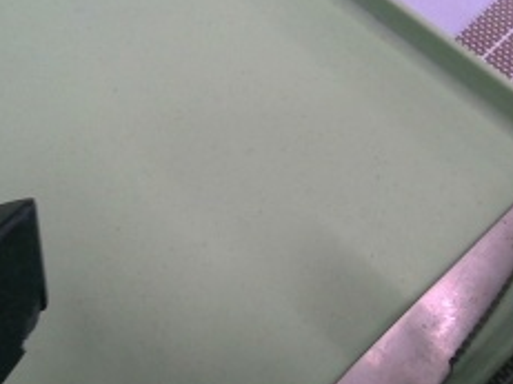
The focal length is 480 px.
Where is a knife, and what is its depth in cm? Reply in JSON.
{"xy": [418, 347], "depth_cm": 14.6}
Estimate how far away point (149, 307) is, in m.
0.161
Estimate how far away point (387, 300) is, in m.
0.153
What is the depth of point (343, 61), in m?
0.181
